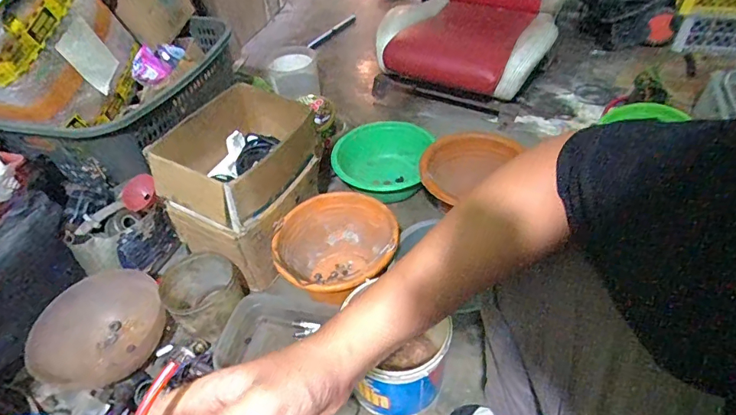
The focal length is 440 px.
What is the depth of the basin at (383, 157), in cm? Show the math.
Opposite edges: (336, 141), (434, 141)
True span ≈ 27.0 cm
Span in the image = 434 − 336 = 98 px
Depth = focal length × true span ÷ span in the image = 440 × 27.0 ÷ 98 = 121.2 cm
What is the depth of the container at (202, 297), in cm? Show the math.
Opposite edges: (230, 260), (183, 331)
True span ≈ 18.1 cm
Span in the image = √((230 − 183)² + (331 − 260)²) = 85 px
Depth = focal length × true span ÷ span in the image = 440 × 18.1 ÷ 85 = 93.7 cm
